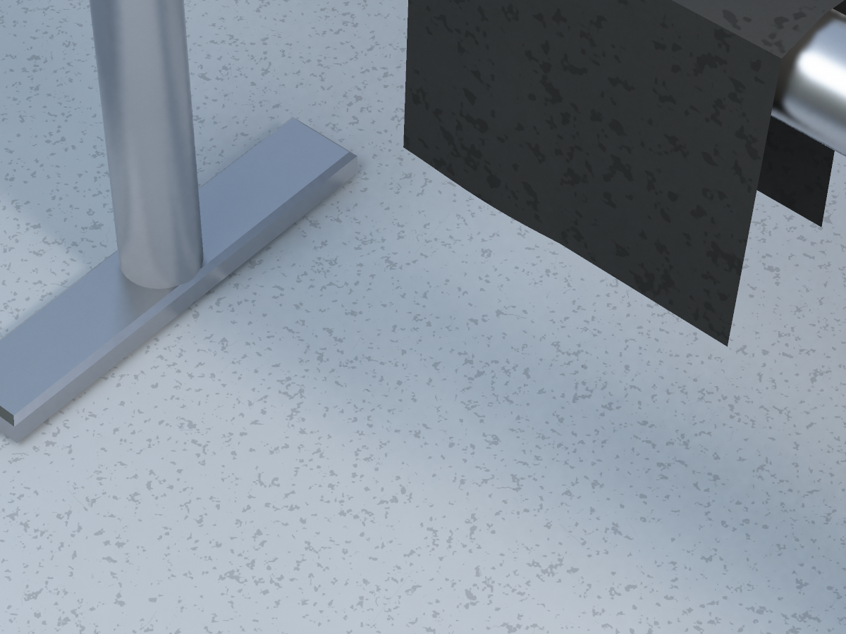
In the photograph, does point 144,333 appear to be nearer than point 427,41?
No

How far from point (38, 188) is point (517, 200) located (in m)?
0.272

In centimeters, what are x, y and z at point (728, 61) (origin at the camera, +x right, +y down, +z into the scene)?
(6.8, -5.6, 54.2)

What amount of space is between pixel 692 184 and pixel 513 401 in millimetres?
218

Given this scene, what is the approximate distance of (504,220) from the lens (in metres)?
0.834

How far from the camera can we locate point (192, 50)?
0.891 m

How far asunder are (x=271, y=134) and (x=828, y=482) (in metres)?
0.228

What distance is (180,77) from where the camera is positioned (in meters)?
0.736

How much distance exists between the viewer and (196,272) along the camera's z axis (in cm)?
79.8

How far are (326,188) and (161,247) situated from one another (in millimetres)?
77

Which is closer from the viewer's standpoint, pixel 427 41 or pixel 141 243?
pixel 427 41

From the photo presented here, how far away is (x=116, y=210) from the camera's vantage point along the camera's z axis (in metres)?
0.777

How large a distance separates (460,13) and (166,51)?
0.154m

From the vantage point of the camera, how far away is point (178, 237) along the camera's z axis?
2.558 feet

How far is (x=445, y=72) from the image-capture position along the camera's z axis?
61.1 centimetres

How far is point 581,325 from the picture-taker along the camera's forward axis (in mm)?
802

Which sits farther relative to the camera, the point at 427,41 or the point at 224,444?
the point at 224,444

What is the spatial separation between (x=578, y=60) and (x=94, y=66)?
0.347 meters

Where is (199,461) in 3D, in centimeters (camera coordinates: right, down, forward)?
(-6.9, 4.5, 76.1)

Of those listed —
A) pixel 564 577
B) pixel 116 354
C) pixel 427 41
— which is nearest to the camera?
pixel 427 41

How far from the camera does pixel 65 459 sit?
761mm

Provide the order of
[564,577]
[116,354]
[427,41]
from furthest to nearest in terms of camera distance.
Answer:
[116,354], [564,577], [427,41]

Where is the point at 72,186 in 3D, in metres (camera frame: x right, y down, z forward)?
(-0.120, -0.045, 0.842)
